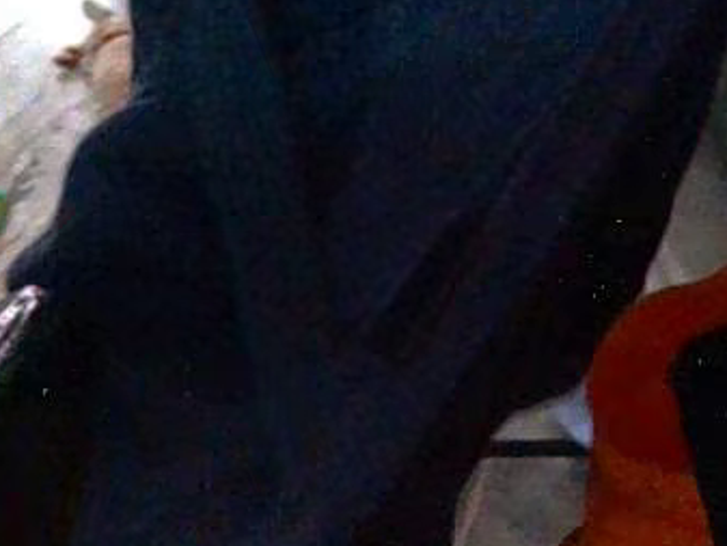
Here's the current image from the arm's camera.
Compute the norm of the vector from the point at <458, 50> to the point at <408, 279>.
[A] 3 cm [B] 4 cm
A
Looking at this photo, what's the depth of the point at <426, 171>?
[A] 10 cm [B] 7 cm
A
As seen in the photo, which lies farther from the camera: the point at <48, 370> or the point at <44, 262>?
[A] the point at <48, 370> [B] the point at <44, 262>
B
Report the depth value at the point at <382, 277>.
[A] 7 cm [B] 11 cm
B
I want to know how far the point at <458, 50> is from the camera.
[A] 10 cm [B] 7 cm [C] 5 cm [D] 3 cm
A
If I drew a straight line from the point at <426, 171> to the point at <44, 262>, how long would it be?
[A] 2 cm [B] 10 cm [C] 5 cm [D] 1 cm
C
Please report the distance between the lens and the point at <408, 279>.
[A] 6 cm [B] 11 cm
B
camera to the point at <451, 152> distance pls
[A] 10 cm [B] 16 cm
A
